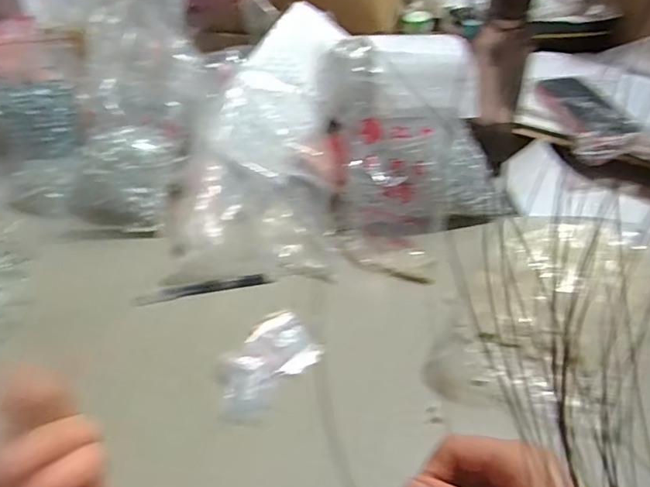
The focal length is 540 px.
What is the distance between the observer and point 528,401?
43.3 cm

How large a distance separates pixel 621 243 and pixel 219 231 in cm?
39.7

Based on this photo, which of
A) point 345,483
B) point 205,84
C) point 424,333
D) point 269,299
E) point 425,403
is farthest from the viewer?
point 205,84

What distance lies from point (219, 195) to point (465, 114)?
0.951 ft

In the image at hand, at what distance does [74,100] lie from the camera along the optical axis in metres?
0.69

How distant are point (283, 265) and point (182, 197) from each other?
158 mm

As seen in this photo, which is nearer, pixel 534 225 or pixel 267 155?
pixel 534 225

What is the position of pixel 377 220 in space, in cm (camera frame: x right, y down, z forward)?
(5.6, -2.5, 57.2)

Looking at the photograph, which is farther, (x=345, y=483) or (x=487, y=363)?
(x=487, y=363)

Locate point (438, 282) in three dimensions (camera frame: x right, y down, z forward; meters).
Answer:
(0.112, 0.039, 0.528)

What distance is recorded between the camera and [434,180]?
22.26 inches

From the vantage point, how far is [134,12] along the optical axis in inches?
27.29

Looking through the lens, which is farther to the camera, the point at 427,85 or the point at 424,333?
the point at 427,85

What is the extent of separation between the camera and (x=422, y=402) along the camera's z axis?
0.43 meters

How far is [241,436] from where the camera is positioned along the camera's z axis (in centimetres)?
42.1

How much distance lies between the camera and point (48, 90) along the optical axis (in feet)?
2.22

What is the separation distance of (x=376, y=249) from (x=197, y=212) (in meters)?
0.20

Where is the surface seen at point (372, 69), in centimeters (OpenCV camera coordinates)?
(4.9, -18.1, 55.6)

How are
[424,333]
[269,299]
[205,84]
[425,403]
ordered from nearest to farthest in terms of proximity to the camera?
[425,403]
[424,333]
[269,299]
[205,84]

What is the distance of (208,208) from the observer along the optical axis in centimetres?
59.8

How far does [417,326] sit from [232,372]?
0.555ft

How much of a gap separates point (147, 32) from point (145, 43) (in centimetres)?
1.4

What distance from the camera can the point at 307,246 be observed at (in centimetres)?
57.5
